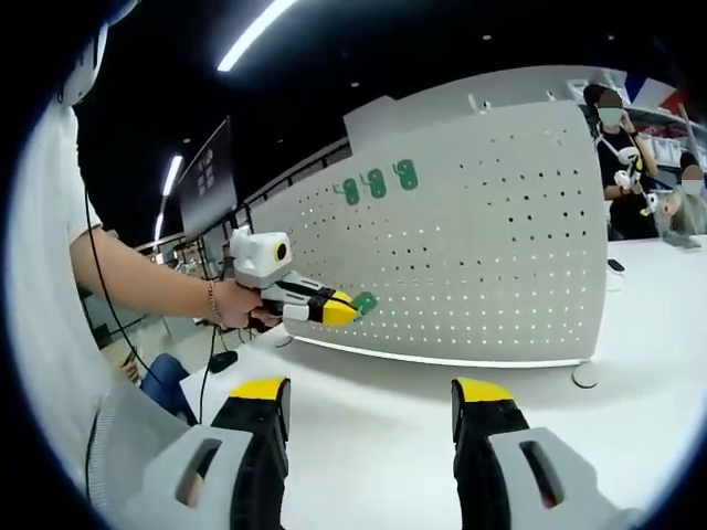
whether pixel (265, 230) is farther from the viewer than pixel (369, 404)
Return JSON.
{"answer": true}
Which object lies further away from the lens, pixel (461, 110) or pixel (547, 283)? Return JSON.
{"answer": "pixel (461, 110)"}
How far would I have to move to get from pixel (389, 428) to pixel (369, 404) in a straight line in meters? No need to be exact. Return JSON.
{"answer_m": 0.06}
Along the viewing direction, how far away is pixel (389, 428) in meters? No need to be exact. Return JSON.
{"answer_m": 0.26}
